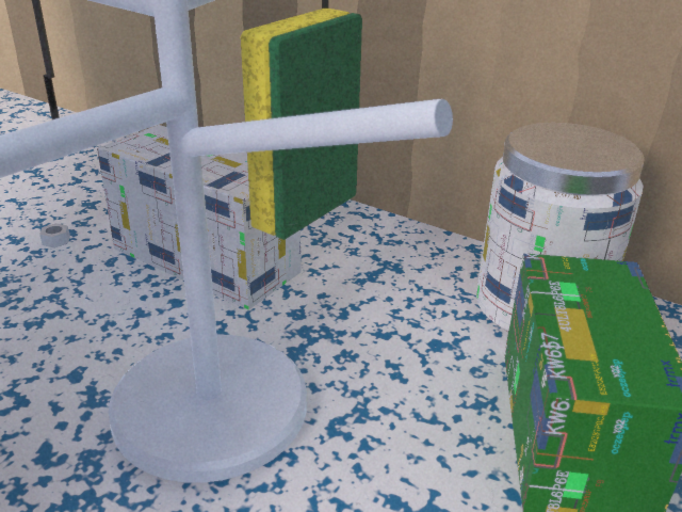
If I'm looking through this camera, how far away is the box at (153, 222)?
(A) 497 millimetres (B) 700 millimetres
A
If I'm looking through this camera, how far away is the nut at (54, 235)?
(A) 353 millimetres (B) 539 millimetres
B
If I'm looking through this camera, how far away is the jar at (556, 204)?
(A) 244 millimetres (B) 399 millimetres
B
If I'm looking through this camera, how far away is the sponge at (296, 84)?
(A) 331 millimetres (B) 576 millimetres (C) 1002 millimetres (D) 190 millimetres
A
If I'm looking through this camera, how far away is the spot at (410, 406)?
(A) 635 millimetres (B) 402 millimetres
B
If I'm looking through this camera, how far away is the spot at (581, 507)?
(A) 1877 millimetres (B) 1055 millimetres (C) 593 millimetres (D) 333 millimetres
D
